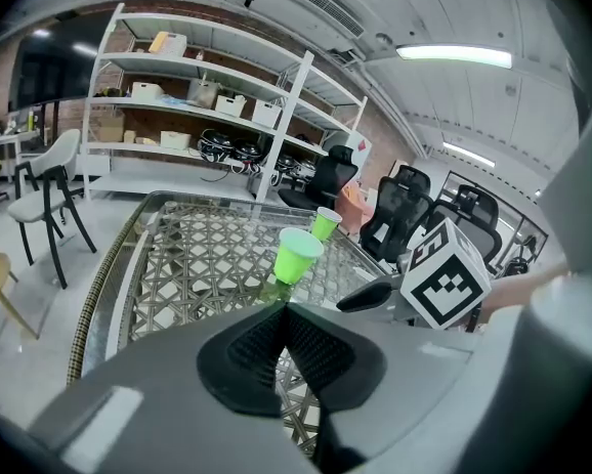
- the green cup at x=296, y=255 depth: 21.8 centimeters
- deeper of point x=170, y=275 and point x=343, y=209: point x=343, y=209
- more remote of point x=337, y=258 and point x=309, y=158: point x=309, y=158
- front-most of point x=162, y=320, point x=247, y=131: point x=162, y=320
- d(point x=343, y=209, the green cup at x=296, y=255): 191.7 centimeters
- d(point x=246, y=226, point x=247, y=131): 203.5 centimeters
